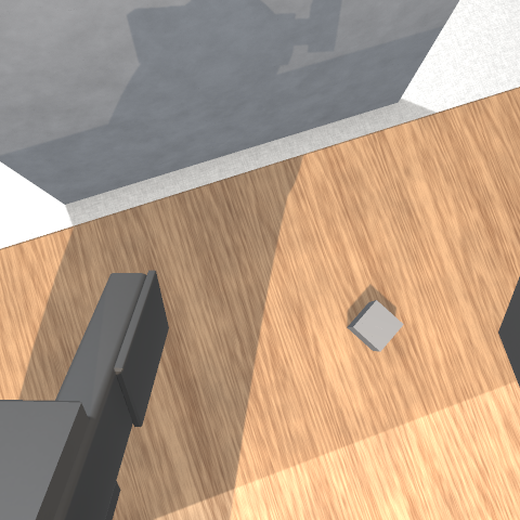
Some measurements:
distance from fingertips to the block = 0.293 metres
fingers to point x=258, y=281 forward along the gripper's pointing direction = 0.235 metres
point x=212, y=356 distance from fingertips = 0.320 metres
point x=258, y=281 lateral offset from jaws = left by 0.046 metres
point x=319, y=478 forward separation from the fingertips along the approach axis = 0.113 metres
